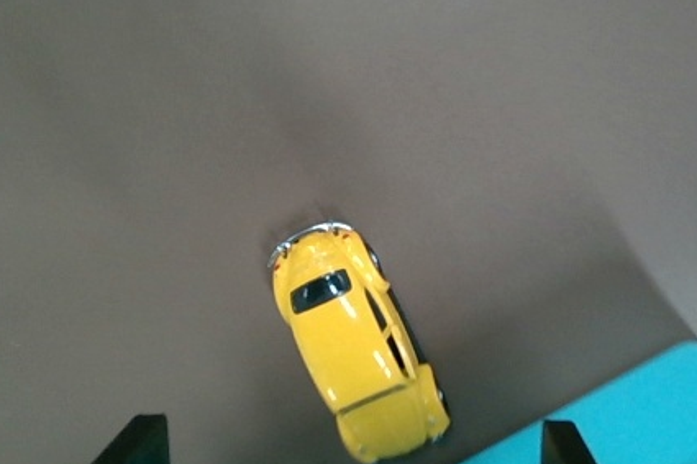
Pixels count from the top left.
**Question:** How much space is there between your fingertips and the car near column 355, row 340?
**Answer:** About 9.7 cm.

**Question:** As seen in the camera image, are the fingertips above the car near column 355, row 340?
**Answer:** No.

